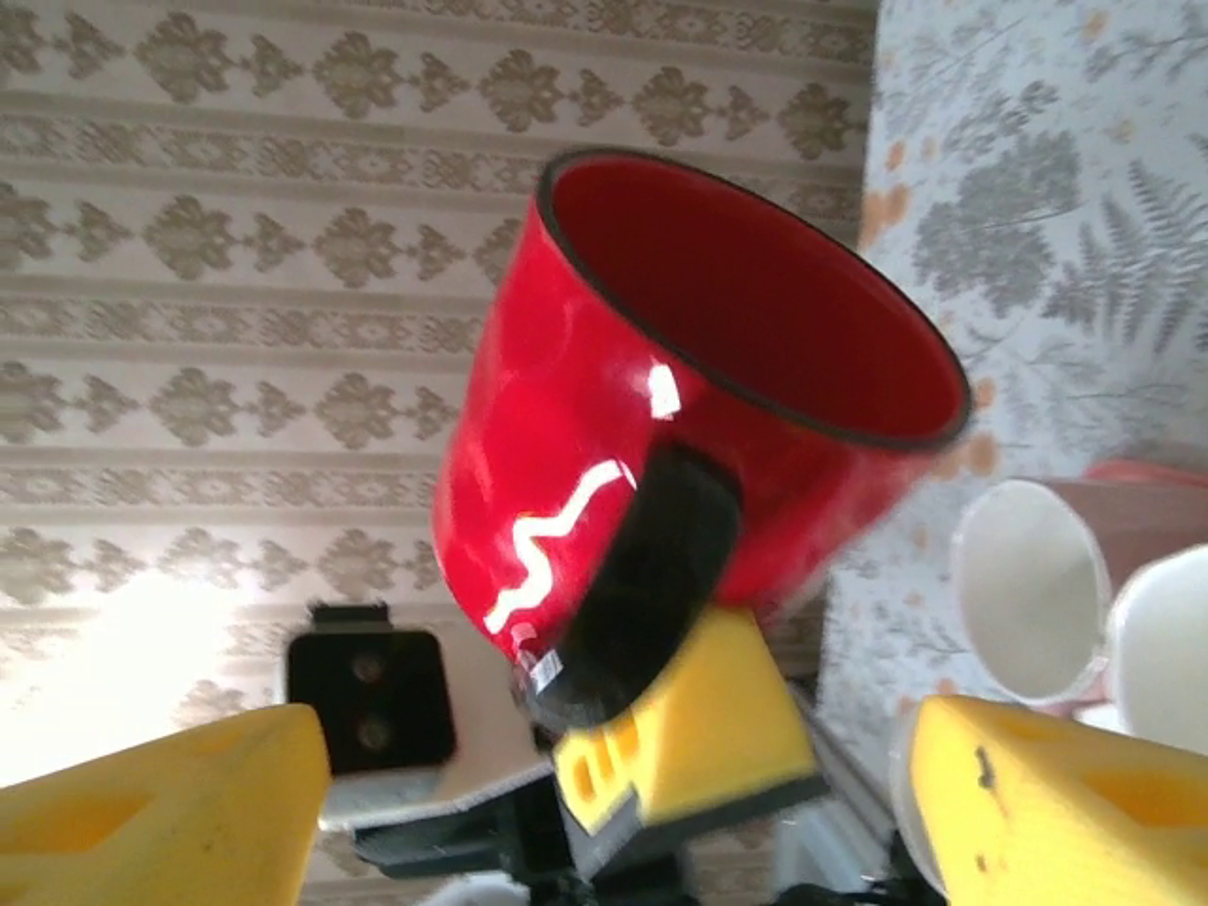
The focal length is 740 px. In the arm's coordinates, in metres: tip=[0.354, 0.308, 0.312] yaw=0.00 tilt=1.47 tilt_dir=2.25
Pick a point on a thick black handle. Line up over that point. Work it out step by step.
Thick black handle: at (642, 586)
Going straight down, the gripper lands: right of the picture
Gap right in the picture ≈ -0.005 m
Gap up in the picture ≈ 0.020 m
Picture right, in the arm's axes = (cos(yaw), sin(yaw)) = (cos(0.00), sin(0.00)) = (1.000, 0.000)
Picture up, in the arm's axes = (-sin(yaw), cos(yaw)) = (0.000, 1.000)
Move = gap right × picture right + gap up × picture up = -0.005 × (1.000, 0.000) + 0.020 × (0.000, 1.000) = (-0.005, 0.020) m
New position = tip + move = (0.354, 0.308) + (-0.005, 0.020) = (0.349, 0.328) m
Distance to move = √((-0.005)² + 0.020²) = 0.021 m
Lined up before moving (within 0.02 m)? 0.021 ≥ 0.02, so no
